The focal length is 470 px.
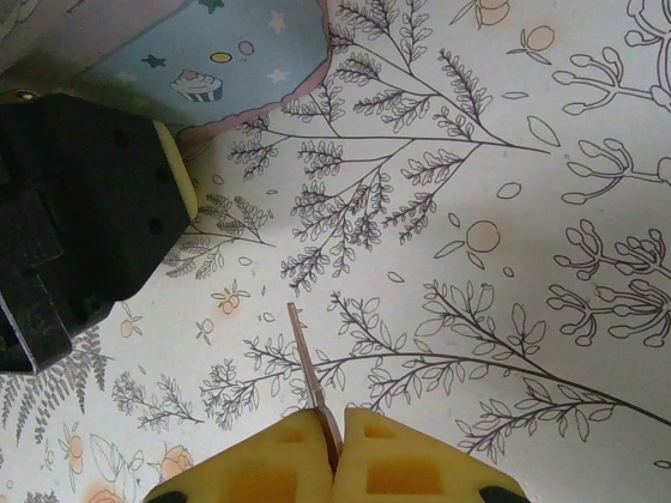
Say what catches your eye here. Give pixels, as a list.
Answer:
- thin metal key (306, 356)

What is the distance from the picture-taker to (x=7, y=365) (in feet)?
0.36

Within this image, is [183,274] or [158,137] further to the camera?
[183,274]

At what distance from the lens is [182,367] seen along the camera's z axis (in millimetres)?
185

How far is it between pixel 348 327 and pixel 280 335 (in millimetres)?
27

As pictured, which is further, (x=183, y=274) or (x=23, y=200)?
(x=183, y=274)

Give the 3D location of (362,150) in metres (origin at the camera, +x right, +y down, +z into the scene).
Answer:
(0.009, -0.033, 0.152)

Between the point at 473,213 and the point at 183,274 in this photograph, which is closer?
the point at 473,213

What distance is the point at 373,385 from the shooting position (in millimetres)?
140

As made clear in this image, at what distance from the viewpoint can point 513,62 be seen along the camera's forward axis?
0.13 meters

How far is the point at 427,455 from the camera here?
72 millimetres

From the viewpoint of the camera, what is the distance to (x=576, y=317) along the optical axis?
0.373 ft

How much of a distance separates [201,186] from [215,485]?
0.14m

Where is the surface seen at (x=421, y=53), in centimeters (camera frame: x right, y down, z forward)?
(2.6, -6.1, 14.5)

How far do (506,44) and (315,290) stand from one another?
0.09m

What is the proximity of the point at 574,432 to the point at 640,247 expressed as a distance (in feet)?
0.15

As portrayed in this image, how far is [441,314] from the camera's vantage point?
0.432ft

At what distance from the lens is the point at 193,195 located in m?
0.17
